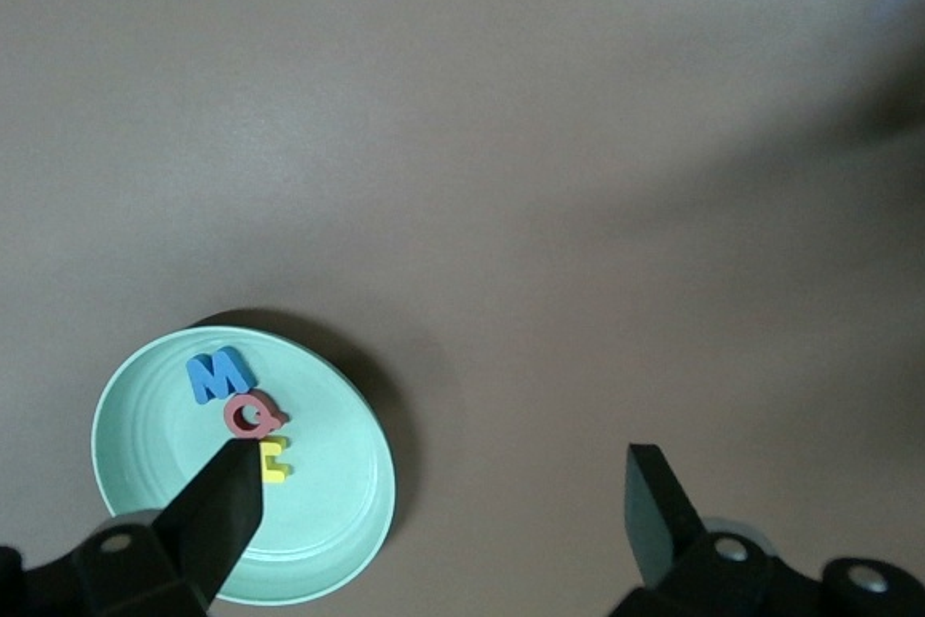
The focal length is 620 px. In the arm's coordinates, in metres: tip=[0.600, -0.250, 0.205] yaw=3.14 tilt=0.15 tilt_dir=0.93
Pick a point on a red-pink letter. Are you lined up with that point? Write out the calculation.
Red-pink letter: at (256, 416)
Where the gripper would land: (497, 272)
Gap right in the image ~ -0.156 m
Gap up in the image ~ -0.094 m
Image right, in the arm's axes = (cos(yaw), sin(yaw)) = (cos(3.14), sin(3.14)) = (-1.000, 0.002)
Image up, in the arm's axes = (-sin(yaw), cos(yaw)) = (-0.002, -1.000)
Move = gap right * image right + gap up * image up = -0.156 * (-1.000, 0.002) + (-0.094) * (-0.002, -1.000) = (0.156, 0.094) m
New position = tip + move = (0.600, -0.250) + (0.156, 0.094) = (0.756, -0.156) m
Distance to move = sqrt(0.156**2 + 0.094**2) = 0.182 m
Lined up (within 0.02 m)? 0.182 >= 0.02, so no
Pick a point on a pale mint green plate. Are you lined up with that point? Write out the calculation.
Pale mint green plate: at (317, 521)
Where the gripper would land: (497, 272)
Gap right in the image ~ -0.125 m
Gap up in the image ~ -0.174 m
Image right, in the arm's axes = (cos(yaw), sin(yaw)) = (cos(3.14), sin(3.14)) = (-1.000, 0.002)
Image up, in the arm's axes = (-sin(yaw), cos(yaw)) = (-0.002, -1.000)
Move = gap right * image right + gap up * image up = -0.125 * (-1.000, 0.002) + (-0.174) * (-0.002, -1.000) = (0.125, 0.174) m
New position = tip + move = (0.600, -0.250) + (0.125, 0.174) = (0.725, -0.076) m
Distance to move = sqrt(0.125**2 + 0.174**2) = 0.214 m
Lined up (within 0.02 m)? 0.214 >= 0.02, so no
